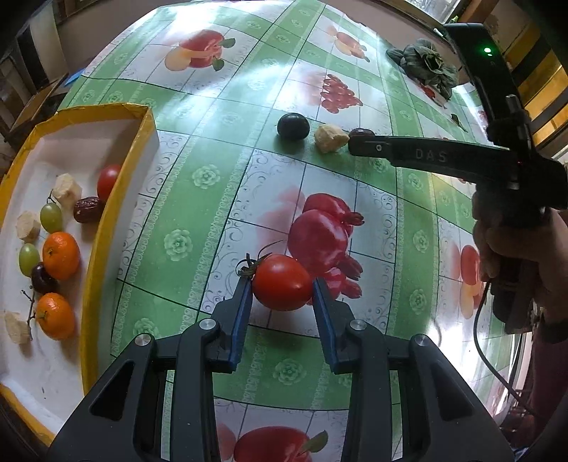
closest between the point at [309, 76] and the point at [265, 186]: the point at [265, 186]
the yellow-rimmed white box at [107, 220] camera range: 9.9 cm
Euclidean the chunk at [330, 138]–the point at [283, 139]: 4.3 cm
further back: the point at [310, 332] or the point at [348, 89]: the point at [348, 89]
the point at [206, 296] or the red tomato at [282, 282] farther away: the point at [206, 296]
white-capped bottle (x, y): not in frame
plum position in the image: [293, 125]
